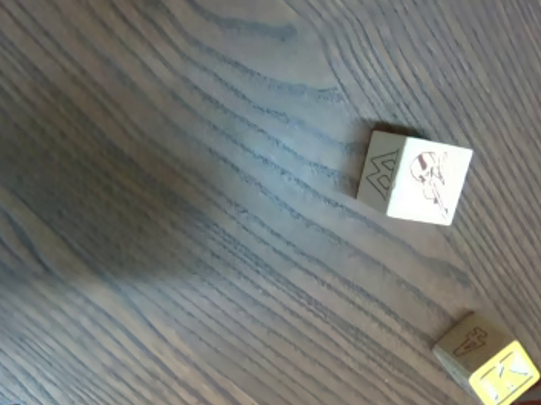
Scanning sideways across the image, starting from which edge, left or right, would the yellow-faced cube seen at column 481, row 355 turn up sooner? right
Moving your eyes upward from the bottom of the picture, which do you hit first: the white cube seen at column 413, row 178 or the yellow-faced cube seen at column 481, row 355? the yellow-faced cube
Which half of the photo, right or left, would you crop off to keep the white cube seen at column 413, row 178? left
